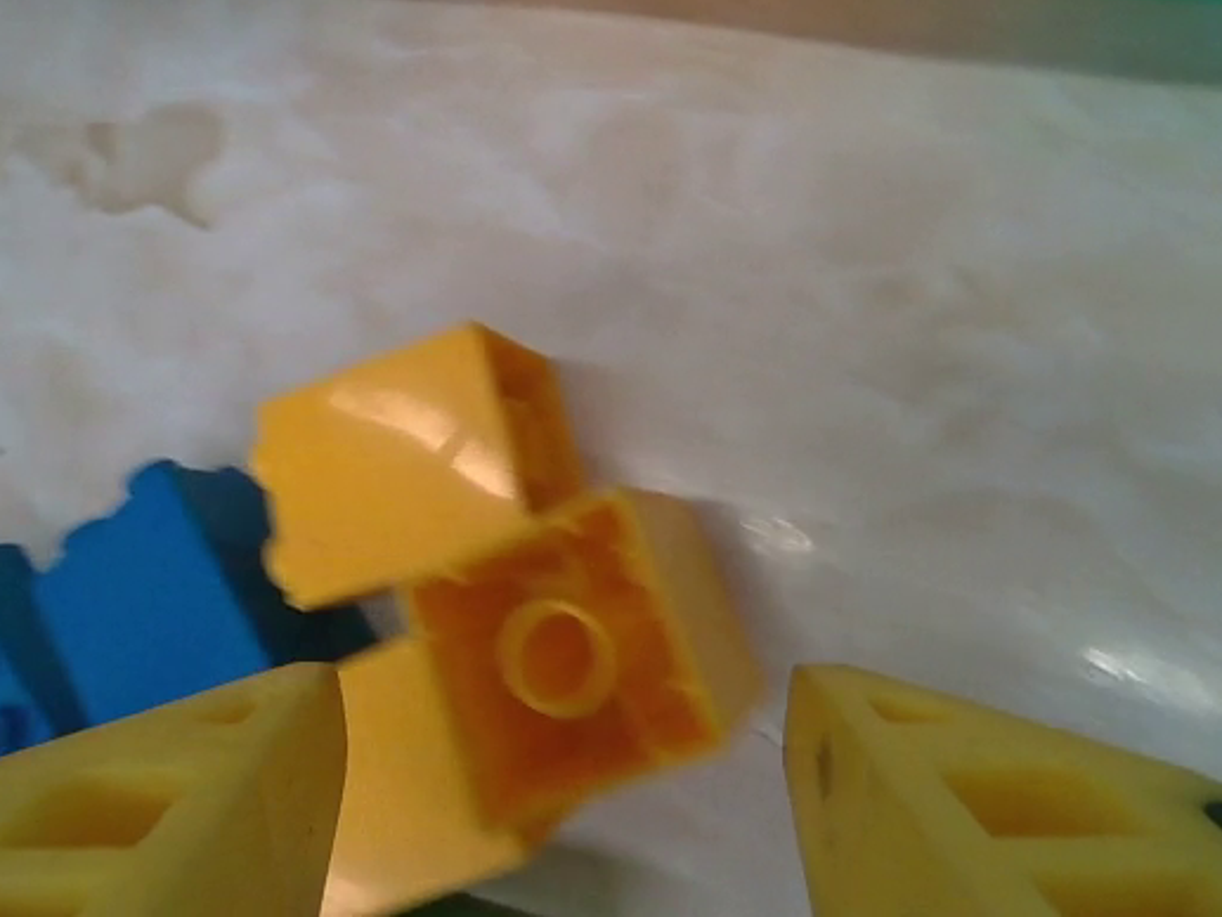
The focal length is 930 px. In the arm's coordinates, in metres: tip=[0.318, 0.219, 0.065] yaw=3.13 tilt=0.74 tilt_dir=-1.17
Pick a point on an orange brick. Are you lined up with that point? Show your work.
Orange brick: pixel (566, 655)
Where the gripper would land, going straight down: (617, 689)
Error right in the image ~ -0.007 m
Error up in the image ~ 0.004 m
Image right, in the arm's axes = (cos(yaw), sin(yaw)) = (cos(3.13), sin(3.13)) = (-1.000, 0.012)
Image up, in the arm's axes = (-sin(yaw), cos(yaw)) = (-0.012, -1.000)
Move = error right * image right + error up * image up = -0.007 * (-1.000, 0.012) + 0.004 * (-0.012, -1.000) = (0.007, -0.004) m
Goal = tip + move = (0.318, 0.219) + (0.007, -0.004) = (0.325, 0.215) m
Distance to move = sqrt(0.007**2 + (-0.004)**2) = 0.008 m
Lined up (within 0.02 m)? 0.008 < 0.02, so yes
